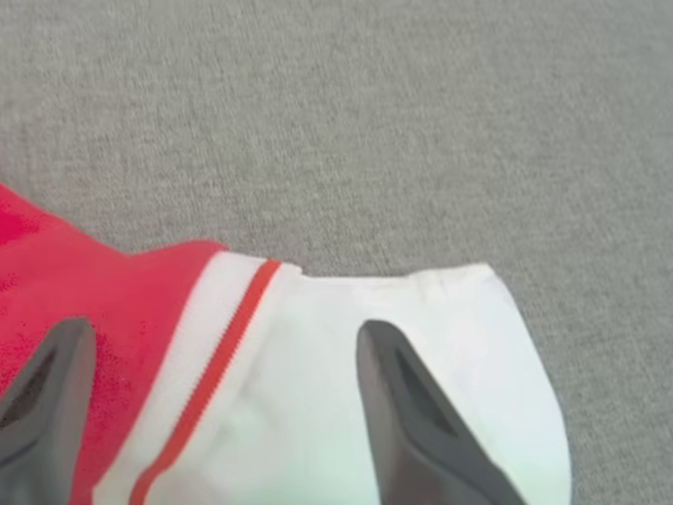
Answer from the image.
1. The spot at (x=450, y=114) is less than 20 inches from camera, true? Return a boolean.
true
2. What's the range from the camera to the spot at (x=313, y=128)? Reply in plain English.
Relative to the camera, the spot at (x=313, y=128) sits at a depth of 9.1 inches.
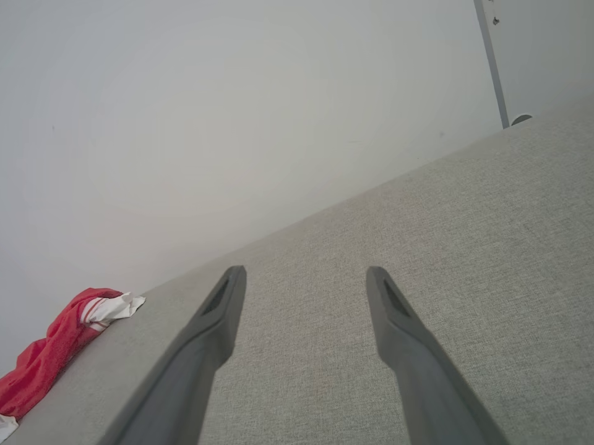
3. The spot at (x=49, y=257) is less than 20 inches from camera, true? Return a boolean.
false
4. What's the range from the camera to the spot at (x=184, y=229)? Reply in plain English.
Relative to the camera, the spot at (x=184, y=229) sits at a depth of 28.1 inches.
